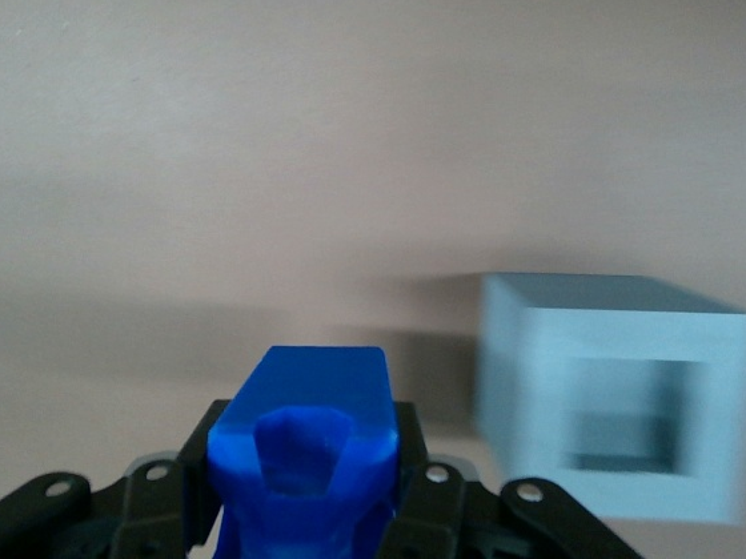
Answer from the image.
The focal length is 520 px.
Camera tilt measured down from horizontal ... 79°
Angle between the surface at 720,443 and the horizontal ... 1°
